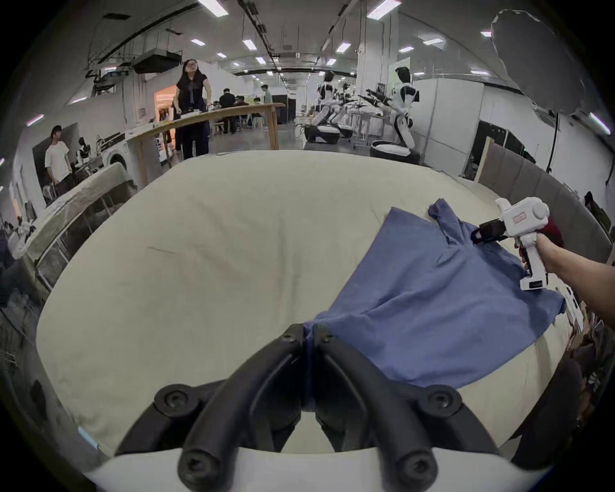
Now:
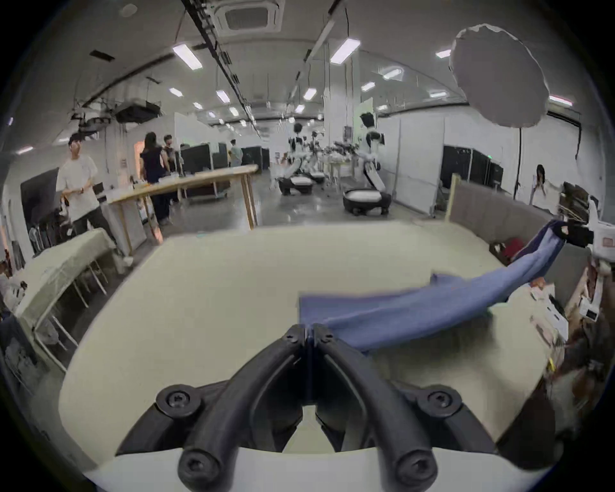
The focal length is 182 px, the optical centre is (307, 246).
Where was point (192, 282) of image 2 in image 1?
[206, 183]
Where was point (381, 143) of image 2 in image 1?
[416, 101]
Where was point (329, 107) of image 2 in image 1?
[363, 62]
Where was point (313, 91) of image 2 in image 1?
[347, 45]
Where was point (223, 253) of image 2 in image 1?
[243, 164]
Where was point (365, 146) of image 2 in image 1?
[399, 100]
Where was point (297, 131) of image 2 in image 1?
[327, 80]
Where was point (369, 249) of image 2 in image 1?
[399, 176]
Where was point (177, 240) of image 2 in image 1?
[195, 159]
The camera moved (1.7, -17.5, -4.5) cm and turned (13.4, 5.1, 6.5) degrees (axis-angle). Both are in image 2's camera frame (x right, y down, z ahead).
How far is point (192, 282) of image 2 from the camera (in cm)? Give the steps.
Same point in image 1: (206, 183)
Lens distortion: too large to triangulate
Estimated depth ~ 56.5 cm
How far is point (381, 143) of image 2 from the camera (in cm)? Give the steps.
Same point in image 1: (416, 101)
Lens distortion: too large to triangulate
Estimated depth ~ 213.8 cm
